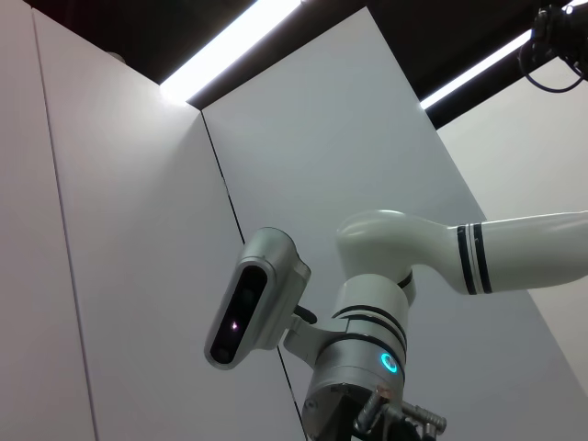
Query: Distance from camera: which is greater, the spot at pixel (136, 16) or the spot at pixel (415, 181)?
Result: the spot at pixel (136, 16)
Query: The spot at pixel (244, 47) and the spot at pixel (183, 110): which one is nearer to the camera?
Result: the spot at pixel (183, 110)
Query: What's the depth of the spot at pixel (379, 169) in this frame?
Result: 110.7 centimetres
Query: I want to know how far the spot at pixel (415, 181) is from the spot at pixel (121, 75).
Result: 62.1 centimetres
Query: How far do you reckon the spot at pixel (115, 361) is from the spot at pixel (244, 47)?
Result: 257.2 centimetres
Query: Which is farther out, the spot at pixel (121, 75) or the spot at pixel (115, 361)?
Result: the spot at pixel (121, 75)
